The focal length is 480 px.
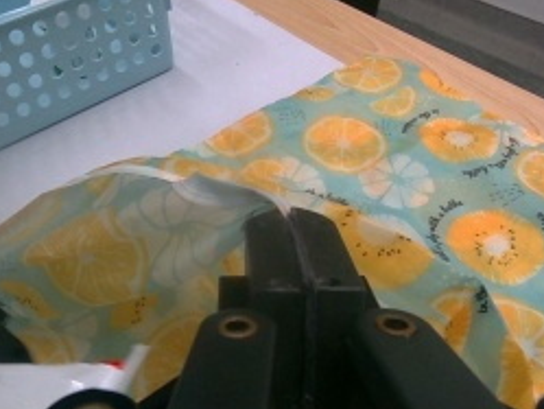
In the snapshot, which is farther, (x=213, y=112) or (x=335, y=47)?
(x=335, y=47)

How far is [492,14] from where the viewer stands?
152.6 centimetres

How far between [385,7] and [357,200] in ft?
5.263

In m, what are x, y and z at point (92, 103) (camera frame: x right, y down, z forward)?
(-0.128, -0.072, 0.334)

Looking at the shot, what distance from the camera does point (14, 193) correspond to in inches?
11.26

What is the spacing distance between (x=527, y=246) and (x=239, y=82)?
220mm

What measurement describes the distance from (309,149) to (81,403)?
25.7 cm

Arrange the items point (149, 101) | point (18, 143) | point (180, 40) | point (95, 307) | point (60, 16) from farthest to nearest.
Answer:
point (180, 40) > point (149, 101) > point (18, 143) > point (60, 16) > point (95, 307)

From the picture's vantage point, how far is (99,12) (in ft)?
0.971

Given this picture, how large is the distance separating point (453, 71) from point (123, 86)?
258mm

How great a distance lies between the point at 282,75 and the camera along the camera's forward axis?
36.4 centimetres

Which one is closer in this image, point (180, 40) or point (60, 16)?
point (60, 16)

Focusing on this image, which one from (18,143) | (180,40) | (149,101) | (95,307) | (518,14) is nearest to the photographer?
(95,307)

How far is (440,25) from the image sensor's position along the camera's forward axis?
1594 mm

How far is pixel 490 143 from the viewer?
0.300 m

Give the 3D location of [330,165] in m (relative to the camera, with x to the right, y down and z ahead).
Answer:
(0.036, -0.024, 0.295)

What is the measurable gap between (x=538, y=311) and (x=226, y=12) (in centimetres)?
33.9

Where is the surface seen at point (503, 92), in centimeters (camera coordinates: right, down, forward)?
(17.6, -8.5, 37.6)

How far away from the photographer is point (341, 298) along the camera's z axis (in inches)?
3.11

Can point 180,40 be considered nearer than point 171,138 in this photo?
No

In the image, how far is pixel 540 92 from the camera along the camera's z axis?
1.331 meters

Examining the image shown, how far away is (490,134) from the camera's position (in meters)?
0.307

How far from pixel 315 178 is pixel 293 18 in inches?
9.01
